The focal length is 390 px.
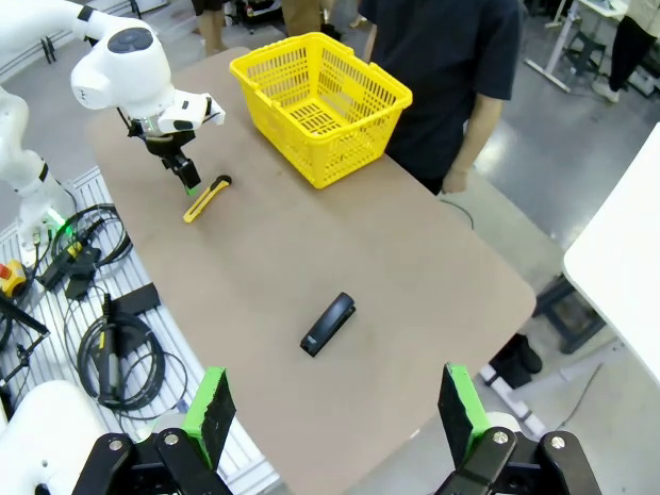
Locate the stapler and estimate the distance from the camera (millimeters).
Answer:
[327,323], 627 millimeters

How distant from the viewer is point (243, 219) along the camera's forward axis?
79.2 centimetres

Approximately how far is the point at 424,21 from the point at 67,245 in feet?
3.45

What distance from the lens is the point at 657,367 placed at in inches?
24.63

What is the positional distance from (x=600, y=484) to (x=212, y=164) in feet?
6.78

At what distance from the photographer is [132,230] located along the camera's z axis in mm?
774

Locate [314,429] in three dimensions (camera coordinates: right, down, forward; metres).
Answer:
(-0.025, 0.295, 0.580)

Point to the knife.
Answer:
[204, 199]

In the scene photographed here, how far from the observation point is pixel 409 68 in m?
0.86

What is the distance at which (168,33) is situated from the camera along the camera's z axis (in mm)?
2869

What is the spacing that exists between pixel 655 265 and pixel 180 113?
116.8 cm

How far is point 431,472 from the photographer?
135.0 centimetres

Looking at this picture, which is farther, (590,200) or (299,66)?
(590,200)

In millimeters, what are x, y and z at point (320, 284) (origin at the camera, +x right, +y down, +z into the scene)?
(-17, 69, 718)

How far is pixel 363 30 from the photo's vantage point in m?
2.96

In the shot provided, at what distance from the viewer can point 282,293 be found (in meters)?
0.71

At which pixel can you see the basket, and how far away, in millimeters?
(352, 152), 778 millimeters

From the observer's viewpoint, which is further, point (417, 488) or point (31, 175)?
point (417, 488)

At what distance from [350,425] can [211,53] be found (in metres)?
2.71
